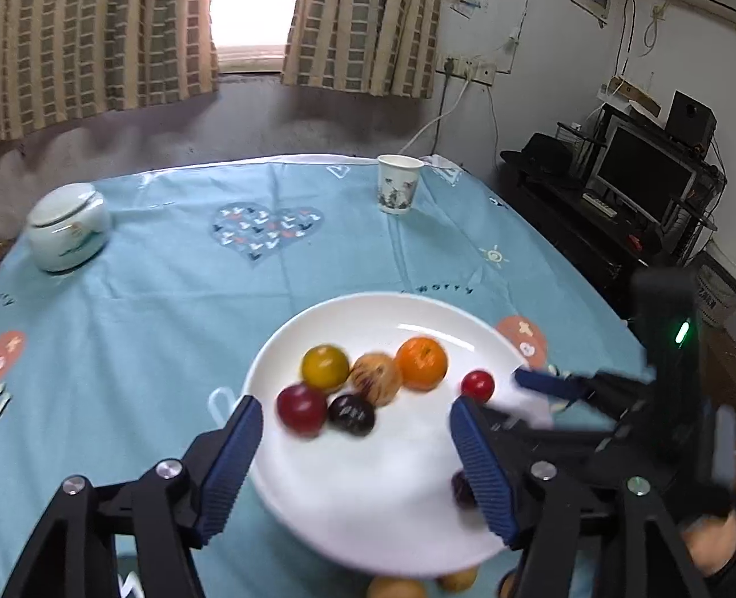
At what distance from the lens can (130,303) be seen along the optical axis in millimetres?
324

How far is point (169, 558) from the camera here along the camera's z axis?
4.3cm

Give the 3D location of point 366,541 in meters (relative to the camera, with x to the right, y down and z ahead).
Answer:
(0.000, 0.162, 0.194)

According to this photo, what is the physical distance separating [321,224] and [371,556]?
41.9 cm

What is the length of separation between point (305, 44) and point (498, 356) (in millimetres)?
924

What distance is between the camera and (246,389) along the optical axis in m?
0.243

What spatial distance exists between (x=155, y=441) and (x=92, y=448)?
62mm

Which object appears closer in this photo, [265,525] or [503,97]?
[265,525]

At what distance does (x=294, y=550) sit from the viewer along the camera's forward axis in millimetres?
189

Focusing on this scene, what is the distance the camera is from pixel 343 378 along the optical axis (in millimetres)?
270

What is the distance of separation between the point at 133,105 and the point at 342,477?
955 mm

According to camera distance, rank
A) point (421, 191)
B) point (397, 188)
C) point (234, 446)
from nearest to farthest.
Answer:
point (234, 446), point (397, 188), point (421, 191)

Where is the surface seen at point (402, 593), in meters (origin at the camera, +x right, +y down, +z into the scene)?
(0.023, 0.176, 0.155)

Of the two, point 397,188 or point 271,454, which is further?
point 397,188

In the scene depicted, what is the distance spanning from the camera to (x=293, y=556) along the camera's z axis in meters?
0.186

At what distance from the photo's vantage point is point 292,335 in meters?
0.296

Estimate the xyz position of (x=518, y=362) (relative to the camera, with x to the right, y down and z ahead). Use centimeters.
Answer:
(14.3, 6.0, 30.9)

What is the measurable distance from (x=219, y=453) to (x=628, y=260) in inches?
44.93

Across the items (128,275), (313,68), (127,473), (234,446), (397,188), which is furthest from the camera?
(313,68)

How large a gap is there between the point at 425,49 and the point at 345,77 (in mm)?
262

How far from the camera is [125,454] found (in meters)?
0.209

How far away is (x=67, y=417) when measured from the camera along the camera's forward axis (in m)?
0.212

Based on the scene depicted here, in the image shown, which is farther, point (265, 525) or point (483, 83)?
point (483, 83)
